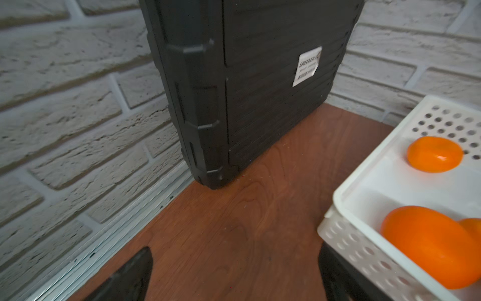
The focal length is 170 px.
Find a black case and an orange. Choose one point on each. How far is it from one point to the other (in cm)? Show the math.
Black case: pixel (226, 48), depth ≈ 14.2 cm
Orange: pixel (435, 155), depth ≈ 26.9 cm
Gap across the image ≈ 33.6 cm
Depth gap = 26.9 - 14.2 = 12.7 cm
Distance = sqrt(gap across the image^2 + depth gap^2) = sqrt(33.6^2 + 12.7^2) = 35.9 cm
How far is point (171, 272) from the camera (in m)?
0.204
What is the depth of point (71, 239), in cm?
22.2
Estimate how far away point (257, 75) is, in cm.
18.3
